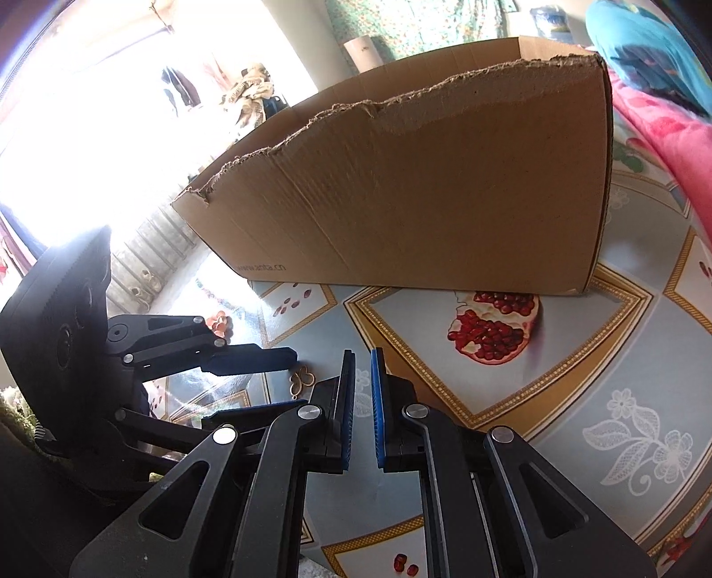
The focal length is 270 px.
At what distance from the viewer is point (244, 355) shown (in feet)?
0.485

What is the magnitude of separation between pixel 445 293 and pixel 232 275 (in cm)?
24.5

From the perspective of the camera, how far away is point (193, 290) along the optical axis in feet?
1.073

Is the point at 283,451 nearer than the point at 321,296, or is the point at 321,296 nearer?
the point at 283,451

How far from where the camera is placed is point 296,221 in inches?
5.92

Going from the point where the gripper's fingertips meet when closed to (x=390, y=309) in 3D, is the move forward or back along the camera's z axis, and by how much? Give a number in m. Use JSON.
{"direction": "forward", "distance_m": 0.036}

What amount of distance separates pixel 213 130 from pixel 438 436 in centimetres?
286.0

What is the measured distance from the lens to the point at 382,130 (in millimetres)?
85

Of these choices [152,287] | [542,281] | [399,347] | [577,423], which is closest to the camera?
[577,423]

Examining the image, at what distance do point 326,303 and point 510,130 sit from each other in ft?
0.520

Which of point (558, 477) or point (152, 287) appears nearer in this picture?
point (558, 477)

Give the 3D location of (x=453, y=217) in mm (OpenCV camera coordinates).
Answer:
(37, -32, 107)

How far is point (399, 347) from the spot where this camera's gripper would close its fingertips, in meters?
0.026

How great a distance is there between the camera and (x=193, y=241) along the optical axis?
2174mm

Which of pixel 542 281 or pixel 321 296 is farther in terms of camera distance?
pixel 321 296

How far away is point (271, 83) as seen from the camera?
1.547 metres

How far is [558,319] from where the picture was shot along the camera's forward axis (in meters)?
0.112

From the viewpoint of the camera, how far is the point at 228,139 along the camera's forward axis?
1684 mm

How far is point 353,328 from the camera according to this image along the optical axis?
16.8 centimetres

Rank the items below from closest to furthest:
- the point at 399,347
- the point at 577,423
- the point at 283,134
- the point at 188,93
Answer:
the point at 577,423 < the point at 399,347 < the point at 283,134 < the point at 188,93

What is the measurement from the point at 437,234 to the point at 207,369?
0.147 m

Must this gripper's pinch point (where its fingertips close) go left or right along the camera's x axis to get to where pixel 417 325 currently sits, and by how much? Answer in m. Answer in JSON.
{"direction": "right", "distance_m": 0.029}

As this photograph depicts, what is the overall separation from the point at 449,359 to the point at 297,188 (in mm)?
115

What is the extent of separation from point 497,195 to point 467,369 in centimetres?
8.1

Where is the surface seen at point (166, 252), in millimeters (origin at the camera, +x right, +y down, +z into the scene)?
(-1810, -362, 1999)

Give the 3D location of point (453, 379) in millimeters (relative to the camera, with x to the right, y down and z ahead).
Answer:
(43, 42, 122)

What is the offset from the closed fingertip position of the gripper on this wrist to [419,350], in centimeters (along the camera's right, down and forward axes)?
(2.8, -0.6, 1.1)
